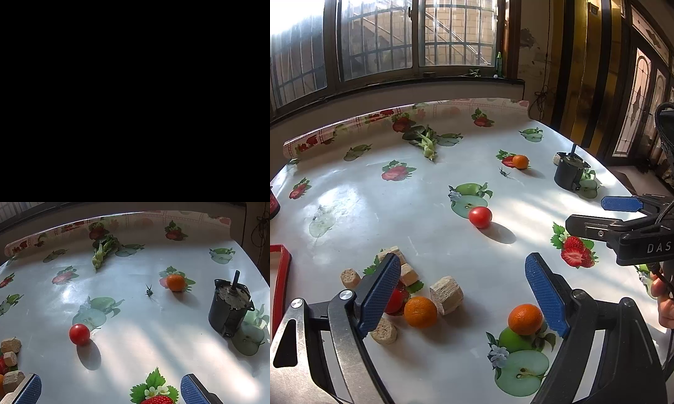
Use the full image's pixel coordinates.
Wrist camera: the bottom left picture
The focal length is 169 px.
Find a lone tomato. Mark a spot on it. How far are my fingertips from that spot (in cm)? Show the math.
Where the fingertips would meet: pixel (111, 372), depth: about 12.9 cm
Lone tomato: pixel (79, 334), depth: about 24.1 cm
Forward = object depth - fingertip depth = 24.1 - 12.9 = 11.2 cm
Right of the fingertips: about -4.6 cm
Down from the fingertips: about -2.5 cm
Distance = sqrt(forward^2 + right^2 + down^2) = sqrt(11.2^2 + (-4.6)^2 + (-2.5)^2) = 12.4 cm
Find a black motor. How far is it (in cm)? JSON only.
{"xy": [229, 308], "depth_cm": 18.1}
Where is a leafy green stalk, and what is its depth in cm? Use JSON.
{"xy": [103, 253], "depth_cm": 41.1}
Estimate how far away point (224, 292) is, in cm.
19.4
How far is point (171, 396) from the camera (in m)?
0.178
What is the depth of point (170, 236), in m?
0.459
